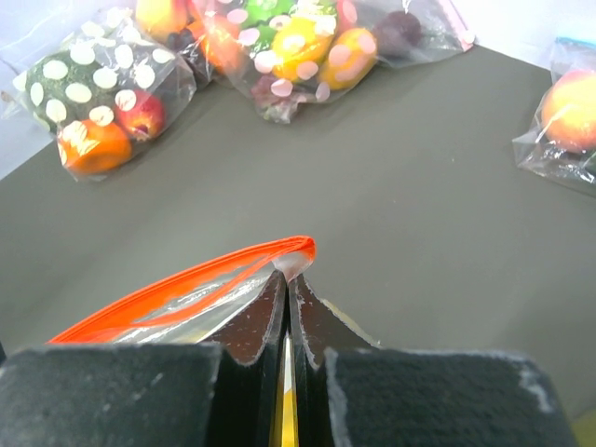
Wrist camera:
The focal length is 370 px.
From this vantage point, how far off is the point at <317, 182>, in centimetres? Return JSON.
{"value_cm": 44.1}
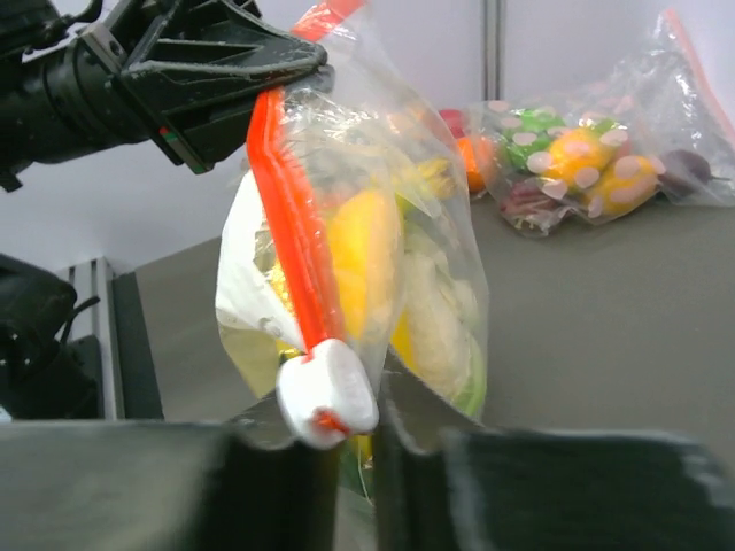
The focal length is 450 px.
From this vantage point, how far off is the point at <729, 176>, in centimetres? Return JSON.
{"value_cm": 52.7}
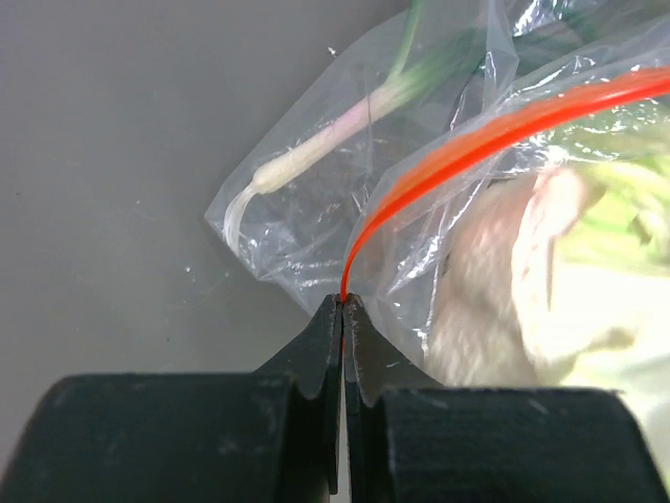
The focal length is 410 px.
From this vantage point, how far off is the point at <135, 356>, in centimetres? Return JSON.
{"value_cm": 21.6}
